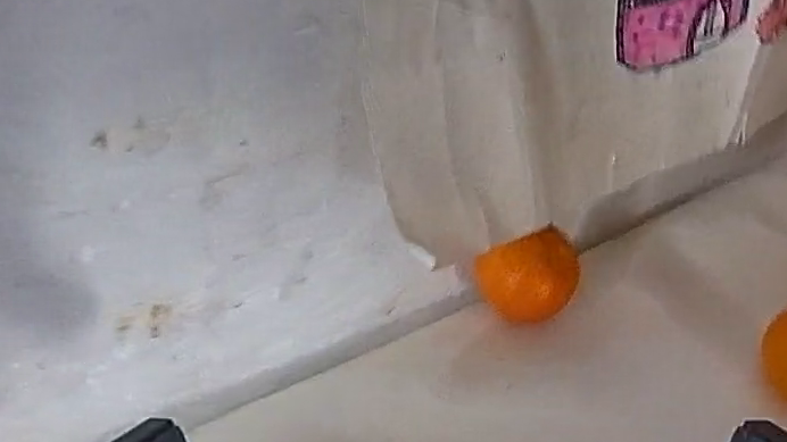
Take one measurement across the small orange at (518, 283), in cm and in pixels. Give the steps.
Physical span ≈ 3.3 cm
Opposite edges: (483, 296), (579, 261)
Span in pixels = sqrt((579 - 483)^2 + (296 - 261)^2) = 102 px
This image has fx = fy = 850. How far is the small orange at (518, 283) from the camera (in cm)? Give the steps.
Distance = focal length * physical span / span in pixels = 850 * 3.3 / 102 = 27.5 cm
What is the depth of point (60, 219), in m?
0.161
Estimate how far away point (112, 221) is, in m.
0.170
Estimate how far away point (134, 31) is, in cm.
15.2
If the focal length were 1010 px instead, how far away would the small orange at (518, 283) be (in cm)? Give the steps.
Distance = focal length * physical span / span in pixels = 1010 * 3.3 / 102 = 32.7 cm
